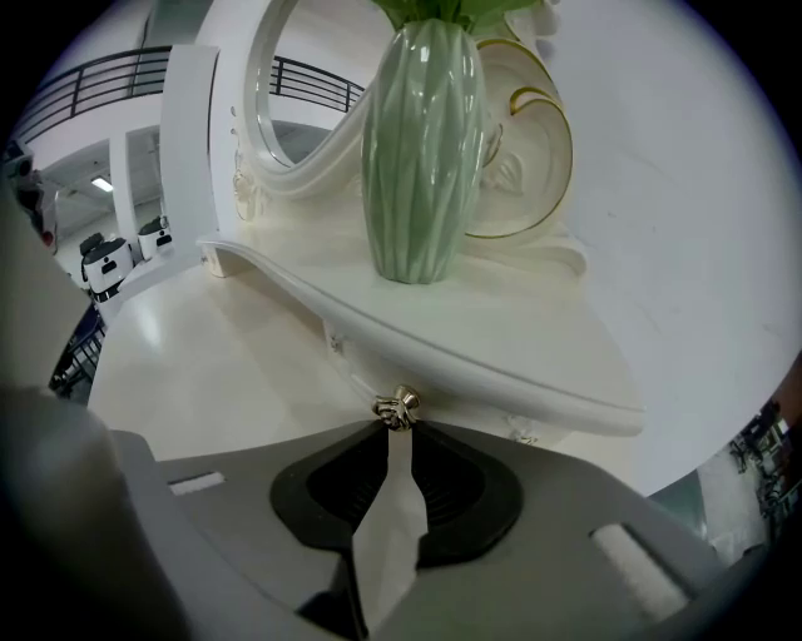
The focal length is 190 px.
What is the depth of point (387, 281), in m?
0.091
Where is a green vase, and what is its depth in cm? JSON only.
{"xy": [422, 150], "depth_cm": 5.4}
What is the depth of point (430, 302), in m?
0.077
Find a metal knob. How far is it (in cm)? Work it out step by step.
Pixel: (396, 408)
Endpoints: (372, 408), (416, 408)
Apparent span = 416 − 372 = 44 px
Real span ≈ 2.5 cm
Distance = focal length × real span ÷ apparent span = 190 × 2.5 ÷ 44 = 10.8 cm
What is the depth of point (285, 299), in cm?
24.8
